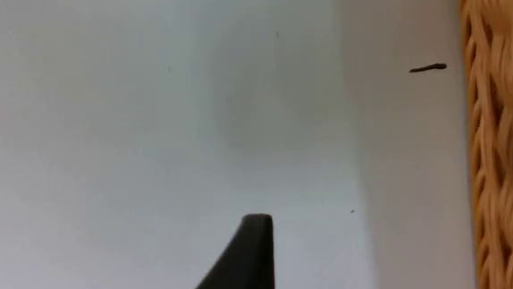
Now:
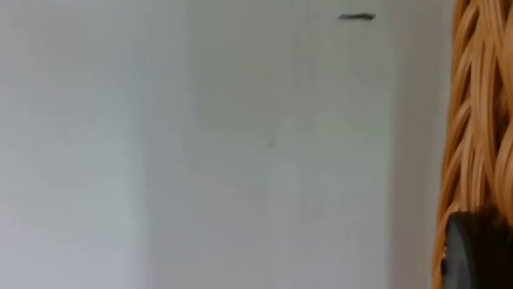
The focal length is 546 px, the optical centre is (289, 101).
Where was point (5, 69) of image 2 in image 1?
[84, 195]
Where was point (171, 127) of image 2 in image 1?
hidden
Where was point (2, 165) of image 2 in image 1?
[91, 286]
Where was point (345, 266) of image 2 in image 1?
out of view
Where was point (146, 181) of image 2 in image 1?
hidden
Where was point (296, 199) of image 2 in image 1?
[381, 280]
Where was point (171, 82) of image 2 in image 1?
[240, 182]
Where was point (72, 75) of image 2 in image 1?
[147, 190]
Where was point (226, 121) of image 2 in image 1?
[299, 211]
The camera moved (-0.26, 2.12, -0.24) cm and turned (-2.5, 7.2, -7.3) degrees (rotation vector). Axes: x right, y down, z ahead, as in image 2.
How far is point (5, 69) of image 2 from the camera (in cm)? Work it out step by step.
Same point in image 1: (84, 195)
Lens distortion: small
Corrected for the turn = (84, 195) rotated by (2.5, -7.2, 7.3) degrees = (-7, 143)
Disparity in y = 143 - 69 = 74 px
Pixels from centre = 143 - 101 = 42 px
Depth = (focal length * move down - pixels from centre * move ahead) / disparity = (546 * 2.12 - 42 * (-0.24)) / 74 = (1157.52 - (-10.08)) / 74 = 1167.6 / 74 = 15.8 cm
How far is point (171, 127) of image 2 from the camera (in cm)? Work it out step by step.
Same point in image 1: hidden, so can't triangulate
Depth ~ 18.3 cm
